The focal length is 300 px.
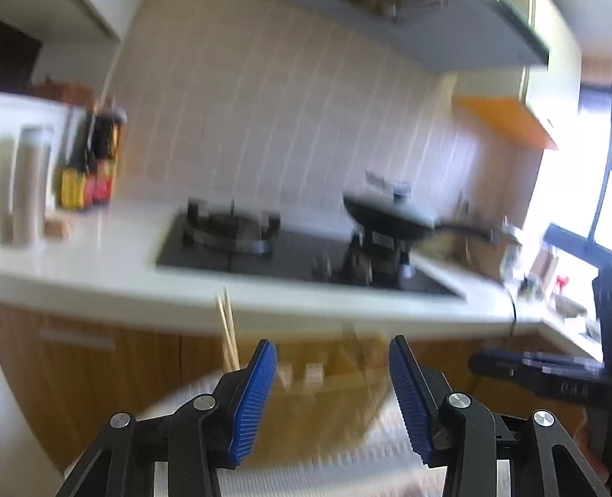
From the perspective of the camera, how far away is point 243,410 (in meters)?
0.077

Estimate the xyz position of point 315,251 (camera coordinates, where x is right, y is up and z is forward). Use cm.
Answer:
(2.4, -0.8, 73.0)

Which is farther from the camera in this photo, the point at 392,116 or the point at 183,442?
the point at 392,116

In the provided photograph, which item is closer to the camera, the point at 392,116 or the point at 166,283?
the point at 166,283

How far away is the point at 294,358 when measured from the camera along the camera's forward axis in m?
0.303

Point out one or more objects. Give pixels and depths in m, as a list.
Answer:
- utensil basket (324, 387): 0.231 m

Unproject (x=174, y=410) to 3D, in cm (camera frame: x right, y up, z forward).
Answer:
(-17.1, -19.6, 30.2)

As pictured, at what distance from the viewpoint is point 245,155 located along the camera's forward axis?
2.906ft

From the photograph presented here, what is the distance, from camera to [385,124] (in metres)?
0.989

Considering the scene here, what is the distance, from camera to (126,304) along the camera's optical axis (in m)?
0.334

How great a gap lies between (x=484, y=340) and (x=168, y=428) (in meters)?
0.804

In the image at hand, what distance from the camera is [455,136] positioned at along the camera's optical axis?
1092 millimetres

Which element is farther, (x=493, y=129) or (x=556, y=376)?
(x=493, y=129)

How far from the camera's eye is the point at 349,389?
0.246 meters

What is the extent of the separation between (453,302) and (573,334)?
1.907 feet

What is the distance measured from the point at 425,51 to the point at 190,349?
1.156 metres

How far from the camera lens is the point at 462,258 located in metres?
1.144

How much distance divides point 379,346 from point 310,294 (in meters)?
0.175
